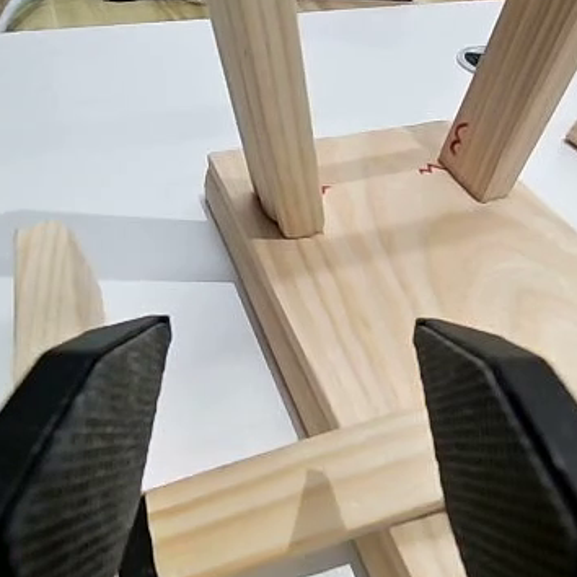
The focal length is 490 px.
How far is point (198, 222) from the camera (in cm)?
24.5
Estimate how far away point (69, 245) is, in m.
0.181
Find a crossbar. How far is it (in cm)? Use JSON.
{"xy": [297, 504], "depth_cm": 12.8}
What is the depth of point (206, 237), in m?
0.238
